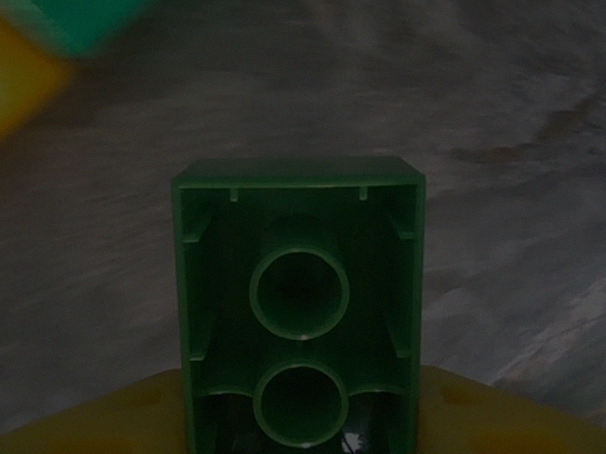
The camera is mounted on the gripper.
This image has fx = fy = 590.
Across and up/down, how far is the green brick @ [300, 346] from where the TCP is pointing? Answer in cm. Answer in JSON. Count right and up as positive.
{"right_cm": 0.0, "up_cm": 1.5}

